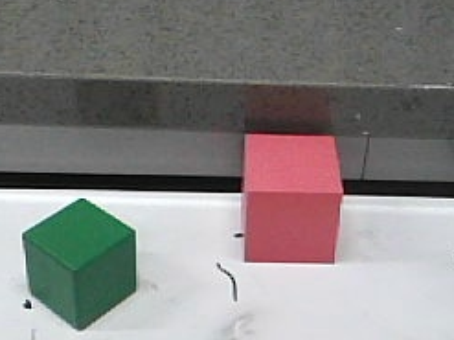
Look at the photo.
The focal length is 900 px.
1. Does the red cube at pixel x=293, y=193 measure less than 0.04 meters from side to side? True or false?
false
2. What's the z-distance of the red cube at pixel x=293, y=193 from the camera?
About 54.7 centimeters.
